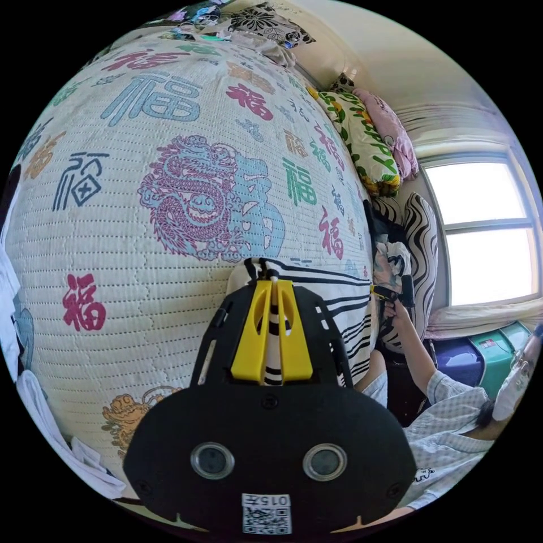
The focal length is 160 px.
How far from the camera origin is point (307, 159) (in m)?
0.351

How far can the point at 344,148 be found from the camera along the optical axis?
2.510ft

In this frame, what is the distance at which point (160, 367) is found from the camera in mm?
123

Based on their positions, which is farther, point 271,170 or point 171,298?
point 271,170

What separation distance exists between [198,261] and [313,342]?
0.473 feet

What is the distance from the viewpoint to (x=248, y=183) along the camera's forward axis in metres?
0.214

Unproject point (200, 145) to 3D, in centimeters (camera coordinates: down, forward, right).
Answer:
(-18.3, 16.0, -10.4)

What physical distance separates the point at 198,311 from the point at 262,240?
0.423ft

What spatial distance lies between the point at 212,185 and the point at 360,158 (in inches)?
44.84

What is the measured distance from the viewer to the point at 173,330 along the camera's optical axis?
138 mm

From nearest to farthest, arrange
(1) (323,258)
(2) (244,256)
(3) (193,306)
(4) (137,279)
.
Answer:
(4) (137,279), (3) (193,306), (2) (244,256), (1) (323,258)

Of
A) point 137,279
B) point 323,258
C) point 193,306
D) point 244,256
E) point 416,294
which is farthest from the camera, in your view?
point 416,294

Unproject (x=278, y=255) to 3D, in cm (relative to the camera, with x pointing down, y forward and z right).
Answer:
(-3.3, 24.2, 0.5)

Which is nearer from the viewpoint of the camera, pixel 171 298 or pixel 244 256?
pixel 171 298

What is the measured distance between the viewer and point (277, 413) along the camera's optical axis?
42 mm

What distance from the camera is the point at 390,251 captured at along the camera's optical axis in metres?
0.724

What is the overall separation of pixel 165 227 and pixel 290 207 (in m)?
0.214

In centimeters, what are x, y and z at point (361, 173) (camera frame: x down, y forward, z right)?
(-70.6, 85.4, 59.5)

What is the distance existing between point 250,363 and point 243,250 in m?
0.158

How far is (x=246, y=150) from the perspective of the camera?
0.216m

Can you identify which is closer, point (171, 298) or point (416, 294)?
point (171, 298)

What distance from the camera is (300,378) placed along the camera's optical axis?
0.196ft

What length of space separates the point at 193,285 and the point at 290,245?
17.1cm
